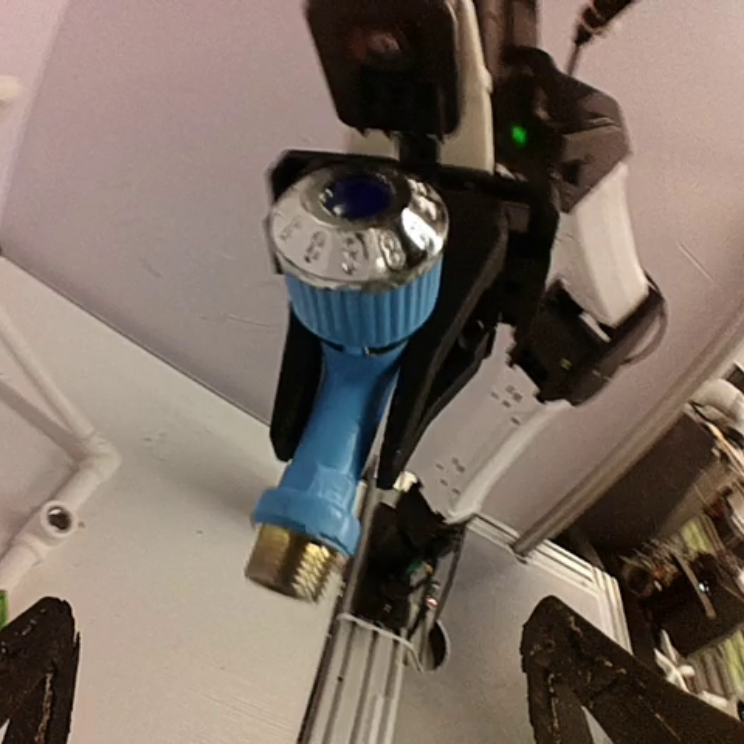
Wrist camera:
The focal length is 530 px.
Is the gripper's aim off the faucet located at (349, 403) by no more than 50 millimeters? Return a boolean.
True
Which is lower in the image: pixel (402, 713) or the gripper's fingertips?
Pixel (402, 713).
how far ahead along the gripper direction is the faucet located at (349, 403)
5.0 centimeters.
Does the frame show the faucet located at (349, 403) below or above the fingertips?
Above.
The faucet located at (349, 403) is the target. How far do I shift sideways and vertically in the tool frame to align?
Right: 1.1 centimeters; up: 2.3 centimeters.
